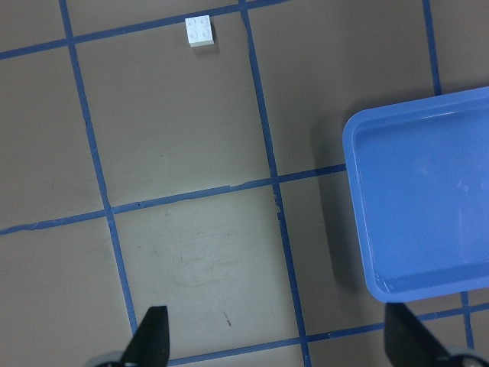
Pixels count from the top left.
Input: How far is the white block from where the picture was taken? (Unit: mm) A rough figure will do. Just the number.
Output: 455
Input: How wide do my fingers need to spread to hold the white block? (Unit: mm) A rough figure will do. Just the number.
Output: 30
